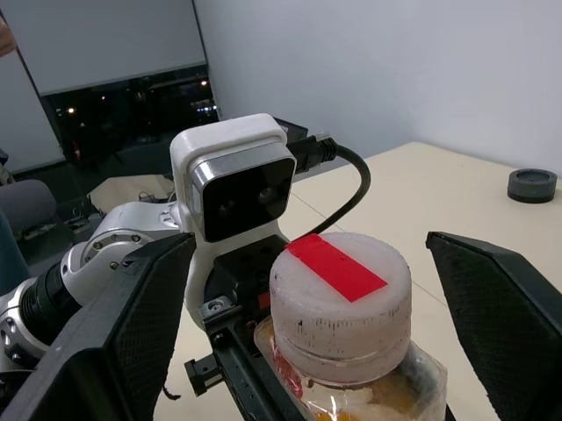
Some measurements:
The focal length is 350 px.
Prompt: The point at x=338, y=368 or the point at x=197, y=296, which one's closer? Tell me briefly.
Response: Closer: the point at x=338, y=368

Prompt: Need to know if the pinkish-white cap located at x=341, y=307 is further from the camera than the point at x=201, y=203. True or false?
Response: false

Prompt: Please determine how far apart the pinkish-white cap located at x=341, y=307 and the point at x=436, y=377 are. [cm] Tell me briefly.
Response: 3.8 cm or so.

